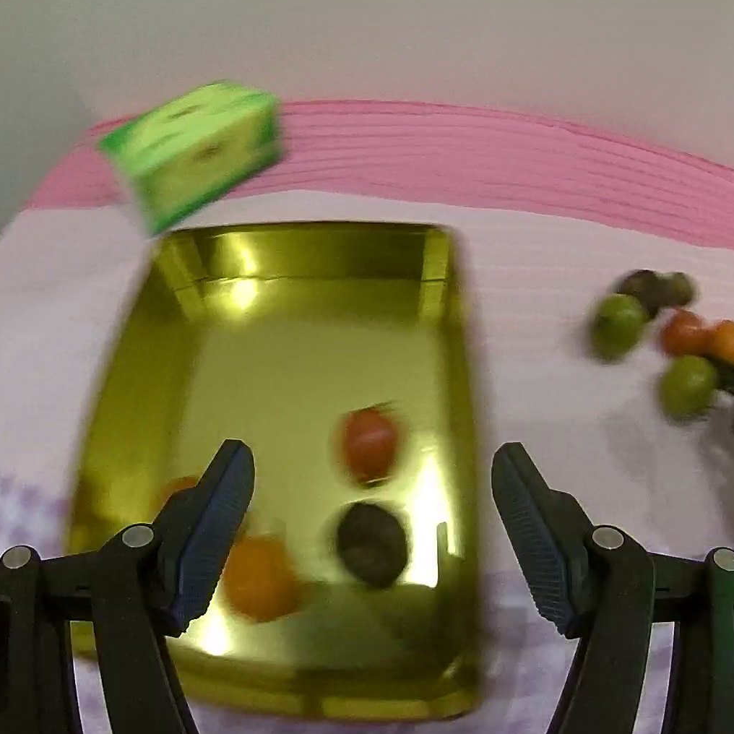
Q1. Taking depth into account, what's the distance between the red tomato @ [369, 445] and the dark fruit @ [373, 544], in centimetres? Roughly is fine. Reply in plain English.
A1. Roughly 4 centimetres.

Q2. Taking depth into account, what's the distance between the green tissue box @ [196, 160] and the gold tray @ [463, 383], in centimetres? Roughly is fine. Reply in plain English.
A2. Roughly 25 centimetres.

Q3. need width of the red tomato @ [369, 445]
Use centimetres. Roughly is fine. Reply in plain English.
A3. 3 centimetres, roughly.

Q4. the depth at the dark fruit @ [373, 544], in centimetres? Roughly is fine. Reply in plain English.
A4. It's roughly 17 centimetres from the lens.

Q5. I'd like the distance from the camera to the green tissue box @ [196, 160]. Use centimetres. Roughly is fine. Reply in plain English.
A5. That's 30 centimetres.

